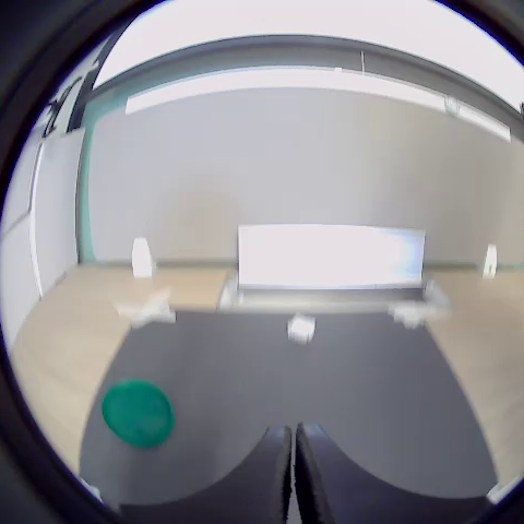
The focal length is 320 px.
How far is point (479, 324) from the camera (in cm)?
36.1
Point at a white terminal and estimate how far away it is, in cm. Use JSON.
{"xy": [300, 329], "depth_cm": 35.4}
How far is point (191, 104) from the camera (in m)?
0.398
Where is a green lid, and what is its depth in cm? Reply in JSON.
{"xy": [138, 413], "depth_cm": 21.0}
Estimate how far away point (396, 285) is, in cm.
50.0
